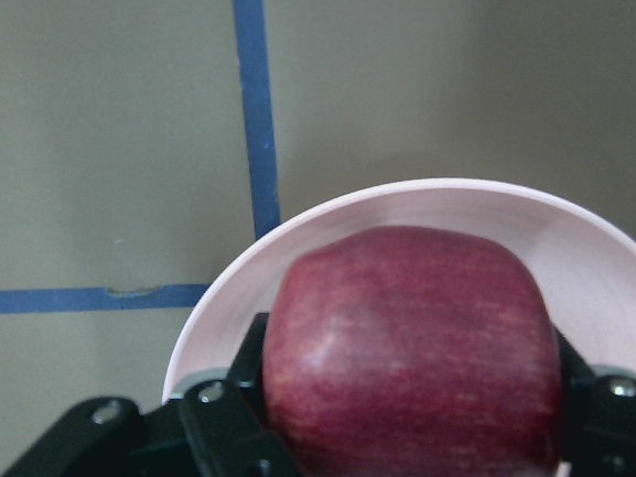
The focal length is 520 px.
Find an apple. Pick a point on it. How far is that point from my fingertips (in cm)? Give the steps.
Where the fingertips would meet: at (398, 335), depth ≈ 15.9 cm
Apple: at (410, 355), depth ≈ 11.1 cm
Forward = object depth − fingertip depth = 11.1 − 15.9 = -4.8 cm
Right of the fingertips ≈ -0.1 cm
Down from the fingertips ≈ -0.8 cm
Straight-line distance = √(forward² + right² + down²) = √((-4.8)² + (-0.1)² + (-0.8)²) = 4.9 cm
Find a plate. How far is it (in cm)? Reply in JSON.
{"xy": [611, 297], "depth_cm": 18.8}
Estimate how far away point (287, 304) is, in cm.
12.6
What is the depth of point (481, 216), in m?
0.178
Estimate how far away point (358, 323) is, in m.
0.114
